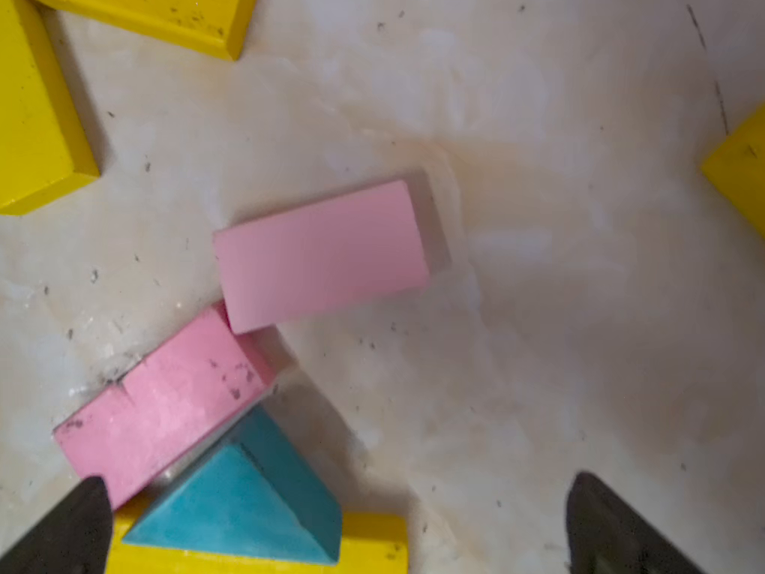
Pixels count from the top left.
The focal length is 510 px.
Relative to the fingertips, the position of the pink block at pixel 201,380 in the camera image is higher.
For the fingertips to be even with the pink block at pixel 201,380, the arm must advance 0.053 m.
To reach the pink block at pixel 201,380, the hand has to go left.
